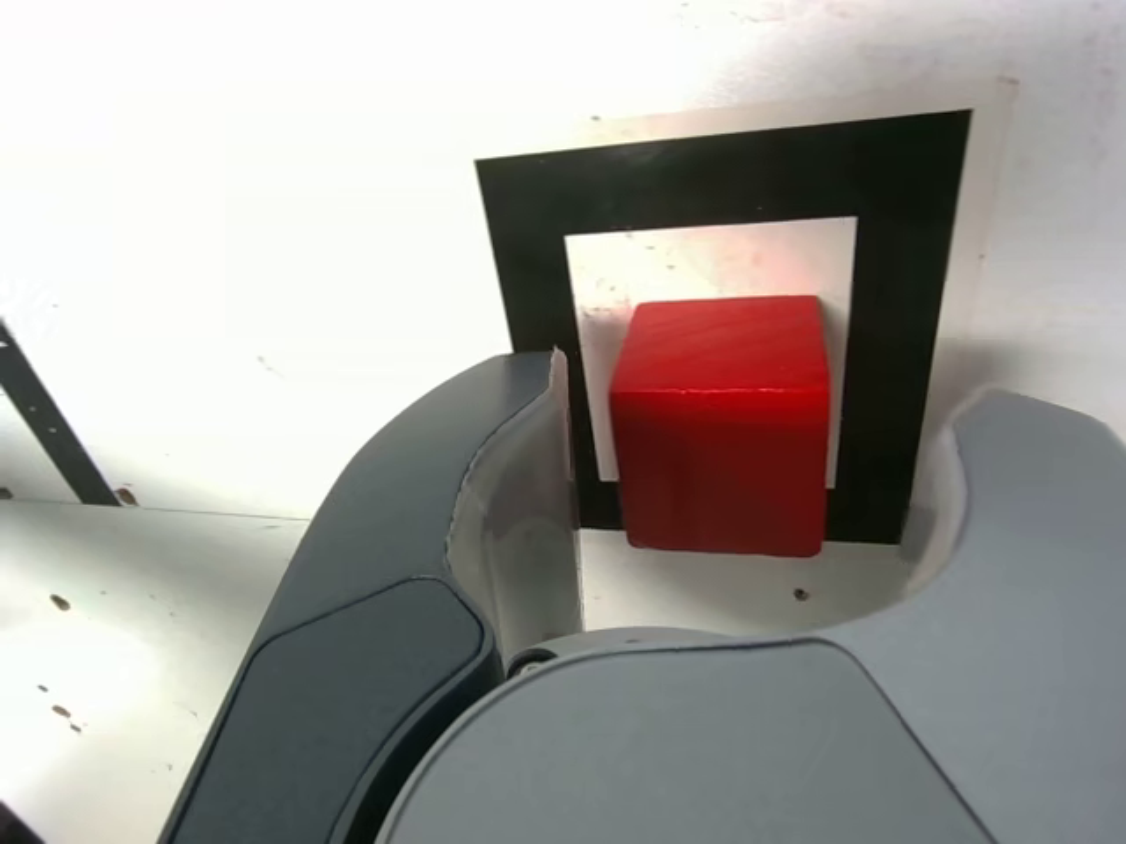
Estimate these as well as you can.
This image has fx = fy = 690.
To drag the thin black strip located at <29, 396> toward the middle of the image, which side of it do you hold, left or right?
Answer: Right.
To increase the gap between the red cube located at <722, 378> and the thin black strip by moving only the red cube located at <722, 378>, do I sweep it right or left in the image?
Answer: Right.
With focus locked on the red cube located at <722, 378>, does the thin black strip sit in front of the focus or behind the focus?
Answer: Behind the focus.
